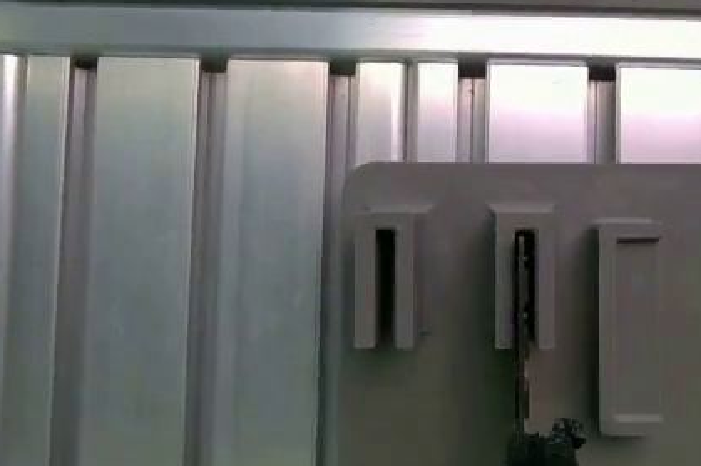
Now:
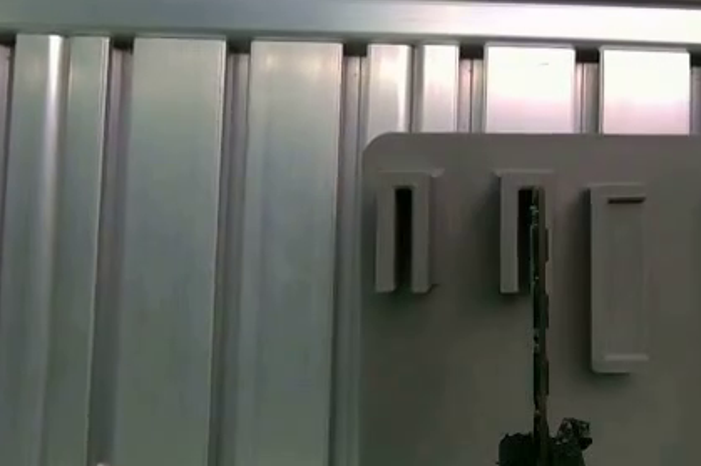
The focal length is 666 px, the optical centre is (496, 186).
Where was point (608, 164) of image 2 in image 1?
[623, 197]
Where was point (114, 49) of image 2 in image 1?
[77, 69]
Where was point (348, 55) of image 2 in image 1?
[335, 75]
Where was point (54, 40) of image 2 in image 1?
[9, 60]
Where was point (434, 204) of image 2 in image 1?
[421, 246]
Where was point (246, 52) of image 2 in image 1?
[222, 72]
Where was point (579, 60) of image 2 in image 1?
[593, 79]
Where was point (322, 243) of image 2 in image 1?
[305, 283]
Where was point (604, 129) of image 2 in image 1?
[620, 155]
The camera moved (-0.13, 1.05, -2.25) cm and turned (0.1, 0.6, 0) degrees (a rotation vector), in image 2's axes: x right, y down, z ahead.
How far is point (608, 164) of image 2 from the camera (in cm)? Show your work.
Same point in image 1: (623, 197)
Lens distortion: small
With the camera's turn undone = (623, 197) rotated by (-0.1, -0.6, 0) degrees = (616, 198)
Disparity in y = 198 - 164 = 34 px
Pixels from centre = 198 - 186 = 12 px
Depth = (focal length * move down - pixels from centre * move ahead) / disparity = (666 * 1.05 - 12 * (-2.25)) / 34 = (699.3 - (-27)) / 34 = 726.3 / 34 = 21.4 cm
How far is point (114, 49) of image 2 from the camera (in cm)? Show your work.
Same point in image 1: (77, 69)
Lens distortion: small
With the camera's turn undone = (77, 69) rotated by (-0.1, -0.6, 0) degrees = (67, 69)
Disparity in x = 67 - 114 = -47 px
Pixels from centre = 67 - 496 = -429 px
Depth = (focal length * move right - pixels from centre * move ahead) / disparity = (666 * (-0.13) - (-429) * (-2.25)) / (-47) = (-86.58 - 965.25) / (-47) = -1051.83 / (-47) = 22.4 cm
